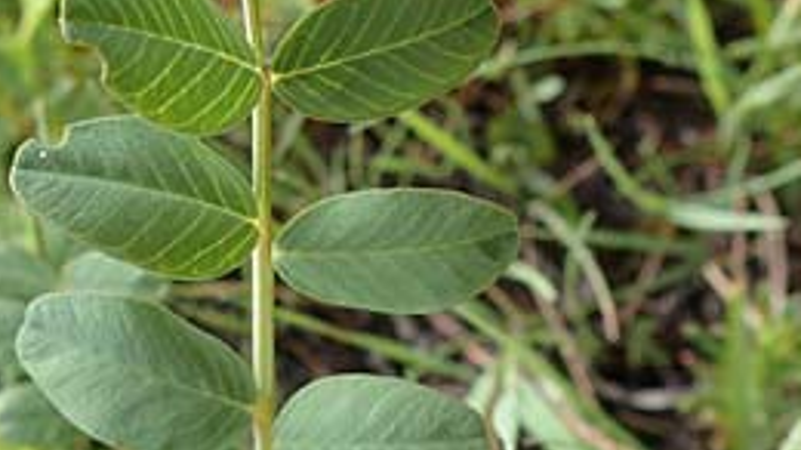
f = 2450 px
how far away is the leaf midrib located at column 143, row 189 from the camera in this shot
16.1 centimeters
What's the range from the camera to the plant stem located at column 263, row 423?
17.6 centimeters
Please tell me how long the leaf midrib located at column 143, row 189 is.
1.5 centimeters
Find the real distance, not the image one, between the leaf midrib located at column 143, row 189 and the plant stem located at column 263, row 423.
2.4 centimeters
